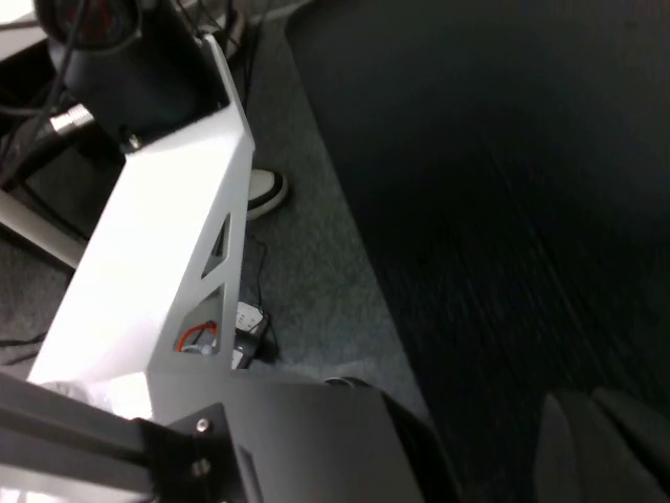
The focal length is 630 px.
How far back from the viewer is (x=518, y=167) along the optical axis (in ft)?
1.708

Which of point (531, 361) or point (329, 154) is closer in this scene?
point (531, 361)

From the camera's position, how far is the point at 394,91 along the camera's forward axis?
587mm

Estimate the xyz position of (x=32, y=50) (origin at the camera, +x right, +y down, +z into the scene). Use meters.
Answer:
(-0.210, -0.150, 0.449)

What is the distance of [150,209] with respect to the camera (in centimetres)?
48.8

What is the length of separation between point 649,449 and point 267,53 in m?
1.551

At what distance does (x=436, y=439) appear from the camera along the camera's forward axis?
0.463m

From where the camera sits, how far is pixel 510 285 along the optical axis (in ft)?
1.592

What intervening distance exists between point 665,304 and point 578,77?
20.7cm

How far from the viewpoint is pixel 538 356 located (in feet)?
1.507

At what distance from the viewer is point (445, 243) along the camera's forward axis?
0.515 metres

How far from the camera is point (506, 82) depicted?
21.83 inches

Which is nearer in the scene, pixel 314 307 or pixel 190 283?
pixel 190 283

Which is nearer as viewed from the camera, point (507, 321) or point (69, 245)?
point (507, 321)

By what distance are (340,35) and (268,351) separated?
73.9cm

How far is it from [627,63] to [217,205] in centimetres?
35.5

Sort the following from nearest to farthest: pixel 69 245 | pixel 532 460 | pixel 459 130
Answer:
pixel 532 460, pixel 459 130, pixel 69 245

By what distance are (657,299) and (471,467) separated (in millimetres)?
176

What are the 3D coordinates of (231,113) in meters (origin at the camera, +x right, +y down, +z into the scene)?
(-0.079, -0.119, 0.499)

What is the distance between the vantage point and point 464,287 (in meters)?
0.496

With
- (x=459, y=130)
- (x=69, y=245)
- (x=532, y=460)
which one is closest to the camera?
(x=532, y=460)

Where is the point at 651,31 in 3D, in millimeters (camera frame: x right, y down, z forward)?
(266, -195, 534)

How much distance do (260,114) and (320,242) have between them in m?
0.384
